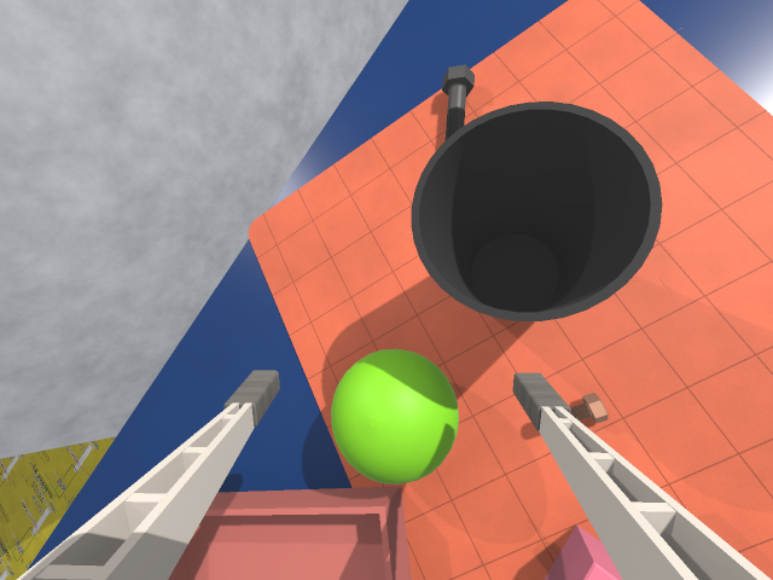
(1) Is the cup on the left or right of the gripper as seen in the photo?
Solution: right
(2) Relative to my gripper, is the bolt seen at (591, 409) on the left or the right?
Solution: right
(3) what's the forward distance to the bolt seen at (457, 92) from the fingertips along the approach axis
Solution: 5.6 inches
